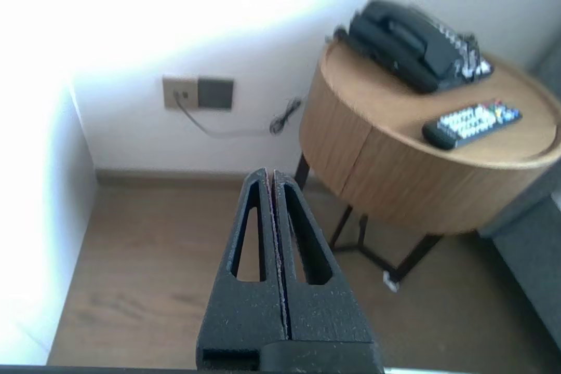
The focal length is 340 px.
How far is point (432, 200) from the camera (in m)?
0.491
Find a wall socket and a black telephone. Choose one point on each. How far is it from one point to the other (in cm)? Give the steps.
Wall socket: at (182, 84), depth ≈ 85.8 cm
Black telephone: at (431, 56), depth ≈ 52.1 cm
Offset in the image plane ≈ 45.1 cm
Depth offset = 85.8 - 52.1 = 33.7 cm
Straight-line distance = √(offset in the image plane² + depth offset²) = √(45.1² + 33.7²) = 56.3 cm
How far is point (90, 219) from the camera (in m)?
1.028
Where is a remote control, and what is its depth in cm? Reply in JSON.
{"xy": [466, 125], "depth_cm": 46.1}
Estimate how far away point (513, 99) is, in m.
0.556
